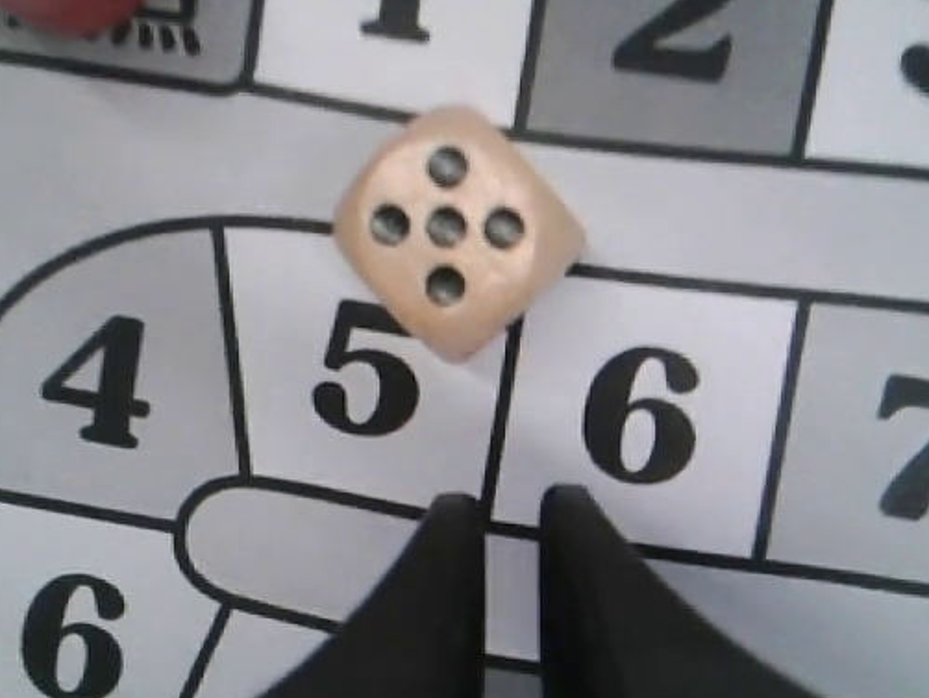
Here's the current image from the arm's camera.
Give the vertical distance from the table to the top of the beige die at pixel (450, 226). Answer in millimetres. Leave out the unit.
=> 30
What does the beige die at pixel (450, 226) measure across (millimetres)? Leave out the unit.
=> 28
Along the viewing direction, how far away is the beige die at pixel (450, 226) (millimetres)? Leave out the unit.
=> 128
